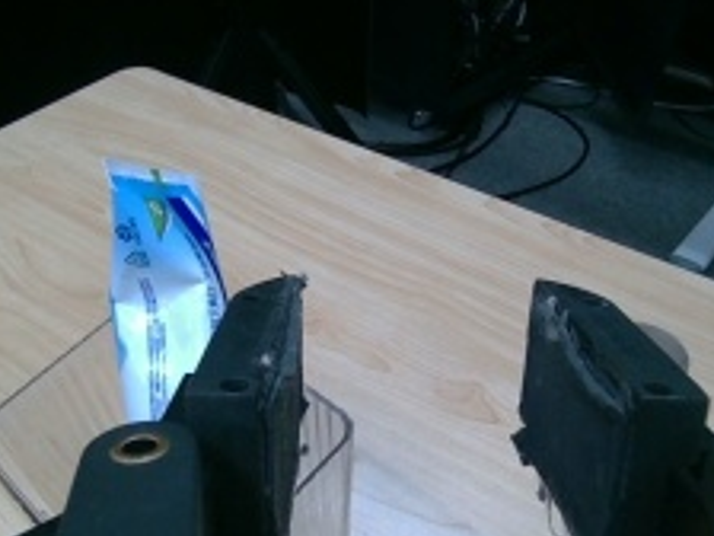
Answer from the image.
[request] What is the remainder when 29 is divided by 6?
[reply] The remainder when 29 is divided by 6 is 5.
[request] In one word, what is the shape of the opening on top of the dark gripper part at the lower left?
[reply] Round
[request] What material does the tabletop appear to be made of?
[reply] Wood or wood-effect laminate
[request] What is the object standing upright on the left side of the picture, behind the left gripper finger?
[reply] A squeezable tube
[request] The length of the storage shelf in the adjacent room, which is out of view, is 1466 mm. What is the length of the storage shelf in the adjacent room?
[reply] 1466 mm
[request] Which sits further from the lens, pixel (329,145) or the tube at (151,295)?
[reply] pixel (329,145)
